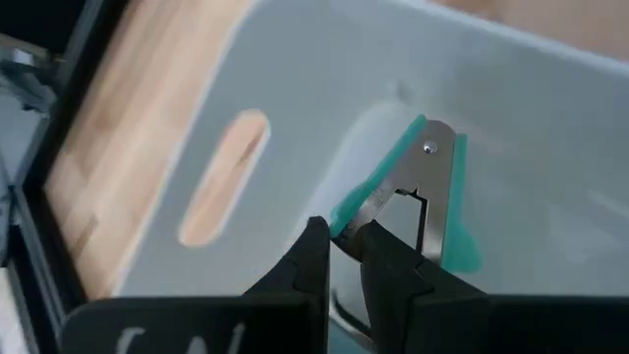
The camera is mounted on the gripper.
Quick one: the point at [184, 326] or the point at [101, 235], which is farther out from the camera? the point at [101, 235]
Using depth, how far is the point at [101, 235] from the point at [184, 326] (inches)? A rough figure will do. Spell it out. twelve inches
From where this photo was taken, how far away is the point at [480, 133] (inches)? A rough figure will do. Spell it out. five inches
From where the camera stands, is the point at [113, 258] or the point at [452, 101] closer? the point at [452, 101]
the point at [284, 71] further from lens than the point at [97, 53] no
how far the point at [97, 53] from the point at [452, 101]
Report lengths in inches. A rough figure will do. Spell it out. twelve inches
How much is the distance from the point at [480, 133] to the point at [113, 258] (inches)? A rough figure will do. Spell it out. eleven inches
